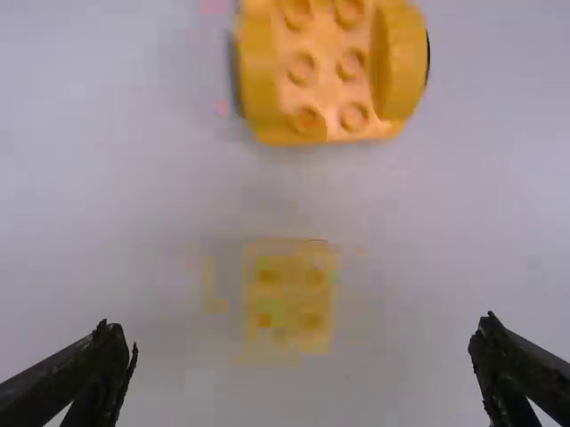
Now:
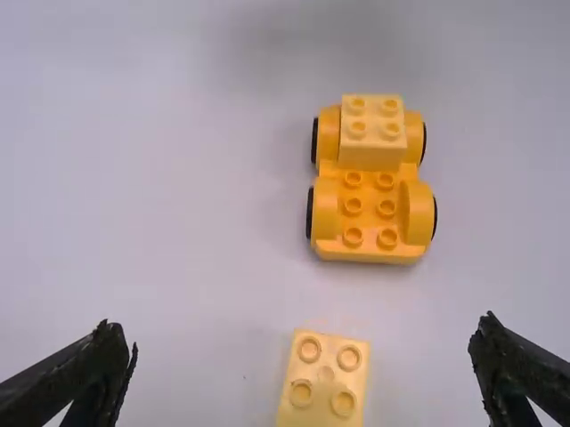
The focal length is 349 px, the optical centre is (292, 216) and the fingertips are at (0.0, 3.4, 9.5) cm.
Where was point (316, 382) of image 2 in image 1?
[279, 304]
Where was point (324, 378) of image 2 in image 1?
[288, 301]
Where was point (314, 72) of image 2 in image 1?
out of view
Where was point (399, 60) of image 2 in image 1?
out of view
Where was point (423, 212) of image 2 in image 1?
[410, 70]
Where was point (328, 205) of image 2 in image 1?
[265, 75]
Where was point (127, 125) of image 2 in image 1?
out of view
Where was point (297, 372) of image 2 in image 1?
[257, 295]
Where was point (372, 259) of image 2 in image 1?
[334, 143]
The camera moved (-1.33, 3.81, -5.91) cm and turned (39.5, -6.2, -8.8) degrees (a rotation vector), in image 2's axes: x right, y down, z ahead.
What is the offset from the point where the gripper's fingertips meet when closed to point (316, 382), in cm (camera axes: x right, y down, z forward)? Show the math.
Same point in image 1: (279, 304)
Lens distortion: small
Without the rotation = (279, 304) rotated by (-39.5, 6.2, 8.8) degrees = (273, 686)
Disparity in y = 686 − 382 = 304 px
Pixels from centre = 686 − 216 = 470 px
Depth = (focal length × move down − pixels from centre × move ahead) ÷ disparity = (349 × 3.81 − 470 × (-5.91)) ÷ 304 = (1329.69 − (-2777.7)) ÷ 304 = 4107.39 ÷ 304 = 13.5 cm
Right of the camera = (x − centre x) × depth ÷ focal length = (316 − 292) × 13.5 ÷ 349 = 0.9 cm
Down from the camera = (y − centre y) × depth ÷ focal length = (382 − 216) × 13.5 ÷ 349 = 6.4 cm
From the fingertips = (right, down, depth) − fingertips = (0.9, 6.4, 13.5) − (0.0, 3.4, 9.5) = (0.9, 3.0, 4.0) cm
If I closed now, would that point be between the fingertips? no
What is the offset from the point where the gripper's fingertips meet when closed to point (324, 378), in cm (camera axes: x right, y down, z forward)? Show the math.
Same point in image 1: (288, 301)
Lens distortion: small
Without the rotation = (288, 301) rotated by (-39.5, 6.2, 8.8) degrees = (289, 683)
Disparity in y = 683 − 378 = 305 px
Pixels from centre = 683 − 216 = 467 px
Depth = (focal length × move down − pixels from centre × move ahead) ÷ disparity = (349 × 3.81 − 467 × (-5.91)) ÷ 305 = (1329.69 − (-2759.97)) ÷ 305 = 4089.66 ÷ 305 = 13.4 cm
Right of the camera = (x − centre x) × depth ÷ focal length = (324 − 292) × 13.4 ÷ 349 = 1.2 cm
Down from the camera = (y − centre y) × depth ÷ focal length = (378 − 216) × 13.4 ÷ 349 = 6.2 cm
From the fingertips = (right, down, depth) − fingertips = (1.2, 6.2, 13.4) − (0.0, 3.4, 9.5) = (1.2, 2.8, 3.9) cm
If I closed now, would that point be between the fingertips? no
